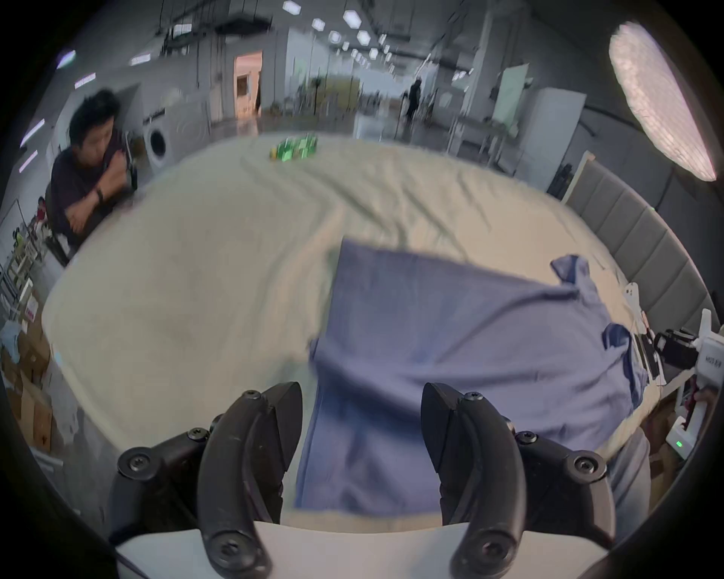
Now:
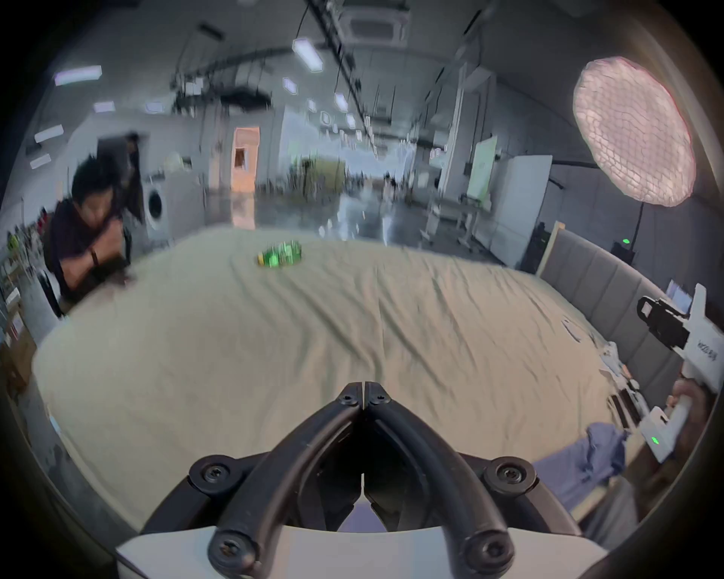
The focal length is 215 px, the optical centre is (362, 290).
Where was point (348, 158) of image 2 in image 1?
[363, 76]
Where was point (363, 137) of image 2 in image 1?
[378, 55]
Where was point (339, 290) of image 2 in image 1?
[358, 173]
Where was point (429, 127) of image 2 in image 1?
[453, 48]
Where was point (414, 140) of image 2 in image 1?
[436, 60]
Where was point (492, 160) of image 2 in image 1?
[521, 87]
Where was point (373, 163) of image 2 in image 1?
[390, 82]
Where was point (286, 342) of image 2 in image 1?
[301, 211]
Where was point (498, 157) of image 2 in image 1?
[527, 86]
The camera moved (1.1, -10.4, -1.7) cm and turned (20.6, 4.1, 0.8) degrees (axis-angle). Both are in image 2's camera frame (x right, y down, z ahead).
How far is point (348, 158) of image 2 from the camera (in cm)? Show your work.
In image 1: (363, 76)
Lens distortion: too large to triangulate
Depth by eye ≈ 610.6 cm
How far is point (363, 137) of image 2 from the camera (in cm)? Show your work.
In image 1: (378, 55)
Lens distortion: too large to triangulate
Depth by eye ≈ 584.2 cm
